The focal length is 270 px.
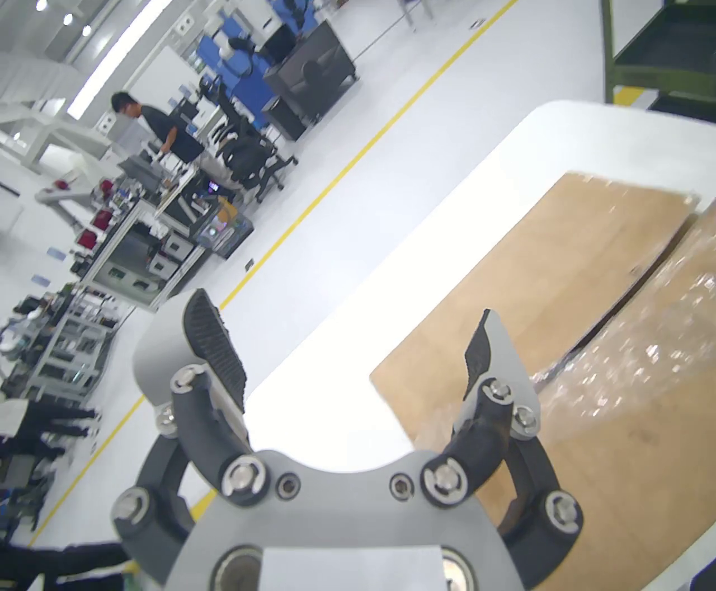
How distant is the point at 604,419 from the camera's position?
0.564 ft

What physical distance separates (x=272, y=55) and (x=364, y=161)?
200.0 centimetres

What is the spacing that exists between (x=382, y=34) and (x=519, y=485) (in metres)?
5.038

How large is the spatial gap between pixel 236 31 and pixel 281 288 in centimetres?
306.9

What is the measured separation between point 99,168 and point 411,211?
580.5 centimetres

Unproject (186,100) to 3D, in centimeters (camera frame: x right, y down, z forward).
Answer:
(-251.9, -307.7, 393.8)

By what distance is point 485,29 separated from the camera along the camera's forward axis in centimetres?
208.0

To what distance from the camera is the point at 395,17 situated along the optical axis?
345.4cm

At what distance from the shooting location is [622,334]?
186mm

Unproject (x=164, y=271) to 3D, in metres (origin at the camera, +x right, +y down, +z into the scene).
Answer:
(-2.139, -0.318, 3.031)

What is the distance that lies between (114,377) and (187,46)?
5893 millimetres

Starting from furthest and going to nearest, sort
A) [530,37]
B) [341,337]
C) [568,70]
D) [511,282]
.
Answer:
[530,37] → [568,70] → [341,337] → [511,282]

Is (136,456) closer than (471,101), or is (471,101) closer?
(471,101)

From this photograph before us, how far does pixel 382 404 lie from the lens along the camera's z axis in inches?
17.72

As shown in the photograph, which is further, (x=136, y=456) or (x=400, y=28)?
(x=400, y=28)

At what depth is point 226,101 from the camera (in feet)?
8.047

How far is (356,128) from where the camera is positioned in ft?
8.480

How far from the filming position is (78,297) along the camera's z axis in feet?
14.429

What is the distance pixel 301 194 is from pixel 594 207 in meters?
2.570

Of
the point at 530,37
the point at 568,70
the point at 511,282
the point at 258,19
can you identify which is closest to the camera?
the point at 511,282

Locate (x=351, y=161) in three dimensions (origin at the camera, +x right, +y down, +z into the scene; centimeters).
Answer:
(2.2, -118.3, 228.6)

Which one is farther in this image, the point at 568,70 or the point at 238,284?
the point at 238,284

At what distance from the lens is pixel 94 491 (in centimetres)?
224.3
